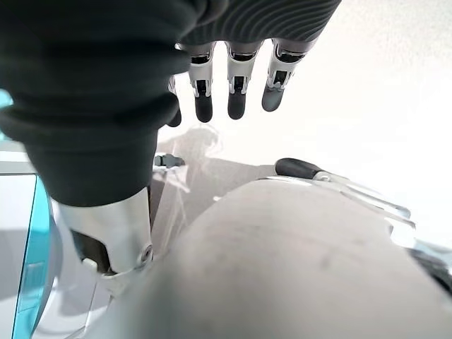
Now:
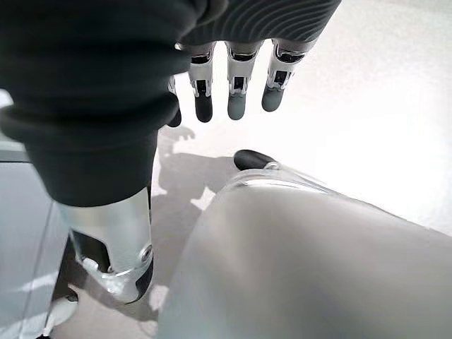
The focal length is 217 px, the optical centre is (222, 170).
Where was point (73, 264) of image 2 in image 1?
hidden
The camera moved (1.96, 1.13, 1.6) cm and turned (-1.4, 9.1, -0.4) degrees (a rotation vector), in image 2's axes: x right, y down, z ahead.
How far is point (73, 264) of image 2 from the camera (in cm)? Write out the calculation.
Match in image 1: hidden, so can't triangulate
Depth: about 78.4 cm
